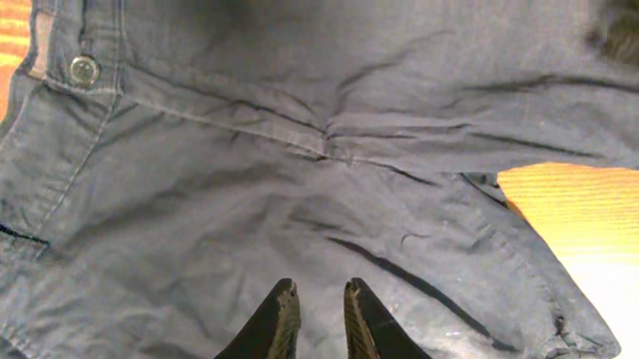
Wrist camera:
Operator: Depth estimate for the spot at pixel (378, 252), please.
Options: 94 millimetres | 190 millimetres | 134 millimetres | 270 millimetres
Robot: 270 millimetres
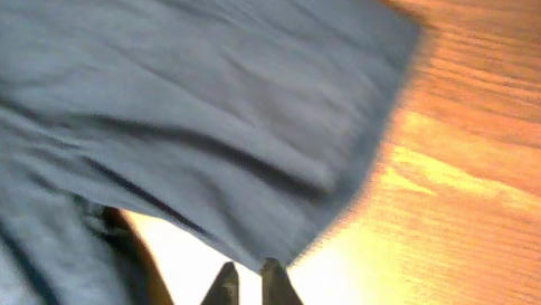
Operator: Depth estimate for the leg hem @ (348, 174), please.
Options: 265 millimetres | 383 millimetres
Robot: 265 millimetres
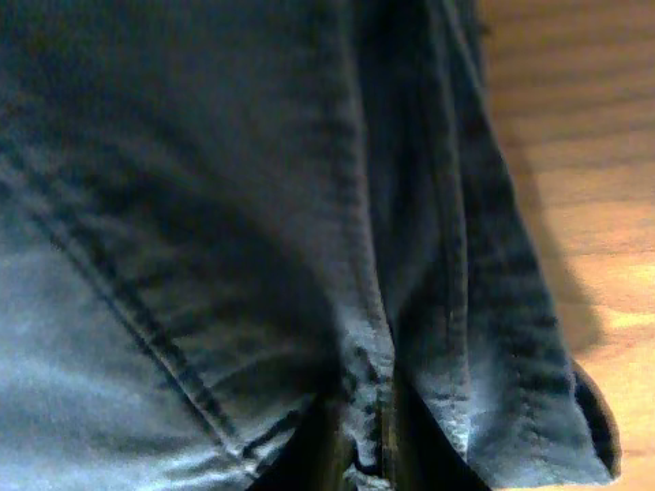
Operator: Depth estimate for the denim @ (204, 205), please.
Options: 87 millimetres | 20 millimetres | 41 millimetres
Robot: 87 millimetres
